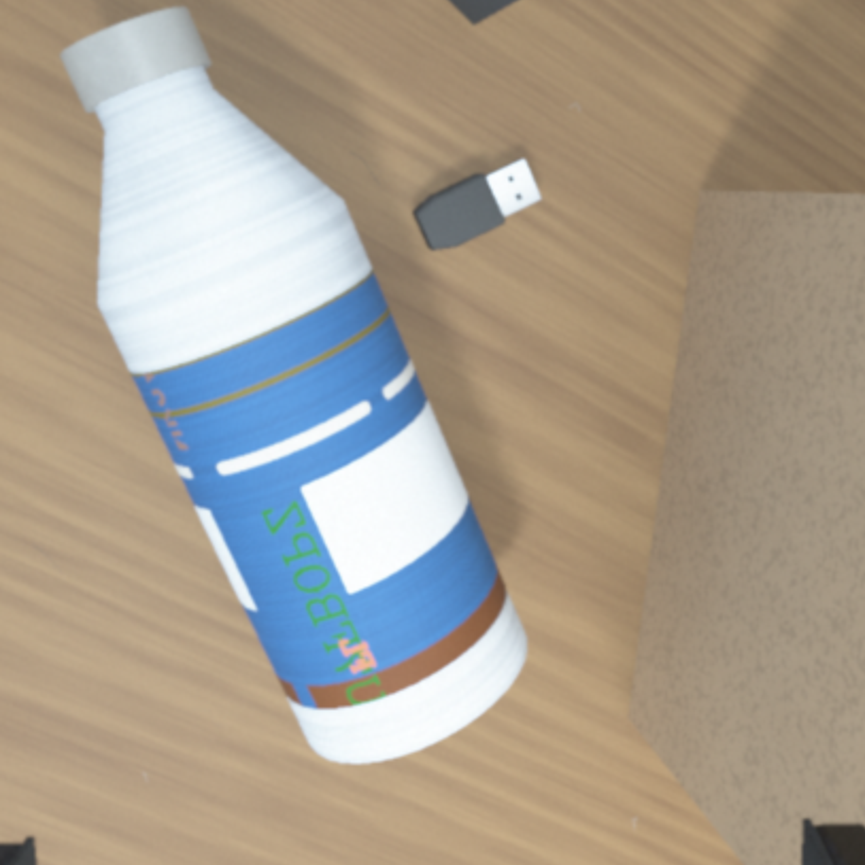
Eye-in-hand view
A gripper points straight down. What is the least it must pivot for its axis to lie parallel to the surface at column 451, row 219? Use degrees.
88

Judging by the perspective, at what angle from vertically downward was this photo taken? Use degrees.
17

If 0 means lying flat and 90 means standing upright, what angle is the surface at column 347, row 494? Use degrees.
6

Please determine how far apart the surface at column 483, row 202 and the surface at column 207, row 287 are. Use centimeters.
9.0

